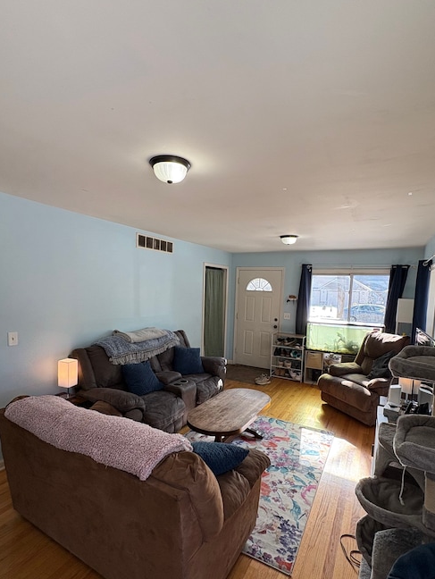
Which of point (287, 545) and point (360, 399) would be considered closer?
point (287, 545)

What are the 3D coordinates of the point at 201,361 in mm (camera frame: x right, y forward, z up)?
(-241, 4402, -1075)

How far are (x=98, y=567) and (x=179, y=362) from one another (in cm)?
273

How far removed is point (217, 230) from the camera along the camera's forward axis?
412 centimetres

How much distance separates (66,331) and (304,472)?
2761 millimetres

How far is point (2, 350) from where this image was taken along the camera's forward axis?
8.57 feet

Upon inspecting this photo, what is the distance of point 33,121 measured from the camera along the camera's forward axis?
1495 millimetres

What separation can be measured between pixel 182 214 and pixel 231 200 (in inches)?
29.0

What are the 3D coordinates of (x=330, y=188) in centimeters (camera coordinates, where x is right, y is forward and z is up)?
(83, 236, 73)

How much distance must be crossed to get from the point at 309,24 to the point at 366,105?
20.1 inches

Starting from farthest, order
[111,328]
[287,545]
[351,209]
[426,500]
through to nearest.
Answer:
[111,328] > [351,209] > [287,545] > [426,500]

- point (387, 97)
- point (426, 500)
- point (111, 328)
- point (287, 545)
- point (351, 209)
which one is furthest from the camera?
point (111, 328)

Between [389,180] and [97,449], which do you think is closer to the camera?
[97,449]

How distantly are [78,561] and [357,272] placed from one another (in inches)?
212

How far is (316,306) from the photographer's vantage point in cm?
587

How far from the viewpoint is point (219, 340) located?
6377mm

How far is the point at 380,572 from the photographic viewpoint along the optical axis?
1.08m

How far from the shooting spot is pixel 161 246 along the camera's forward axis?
4.65m

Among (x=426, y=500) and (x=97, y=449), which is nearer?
(x=426, y=500)

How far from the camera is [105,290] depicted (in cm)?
371

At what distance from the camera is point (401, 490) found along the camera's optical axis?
1.28 metres

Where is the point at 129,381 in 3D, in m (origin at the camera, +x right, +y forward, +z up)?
(-1.00, 3.35, -1.05)

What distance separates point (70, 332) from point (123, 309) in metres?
0.84
